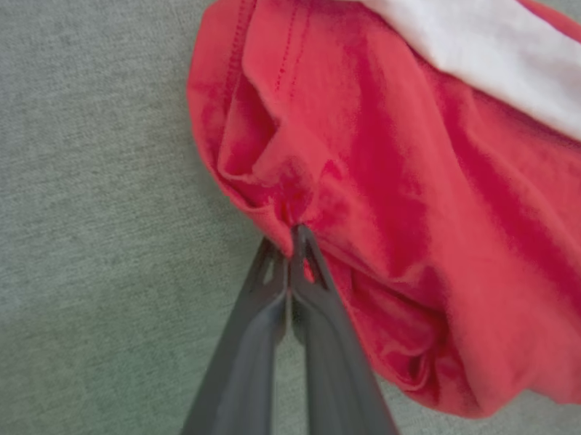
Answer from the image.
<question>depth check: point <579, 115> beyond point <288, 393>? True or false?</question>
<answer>True</answer>
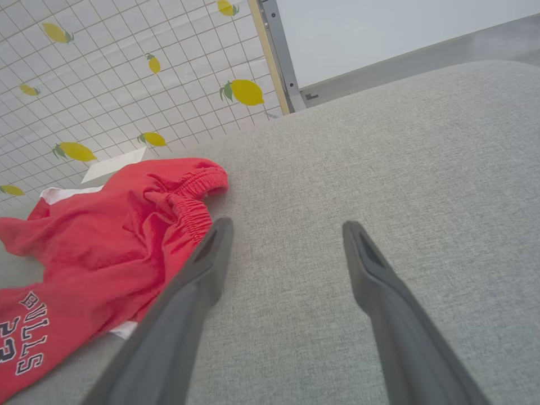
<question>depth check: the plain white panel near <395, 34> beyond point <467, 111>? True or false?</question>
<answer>True</answer>
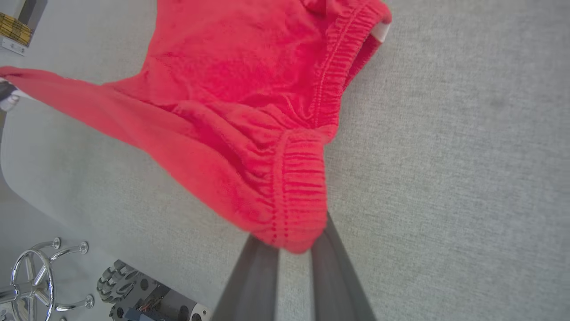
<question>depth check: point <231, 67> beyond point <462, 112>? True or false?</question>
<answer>True</answer>
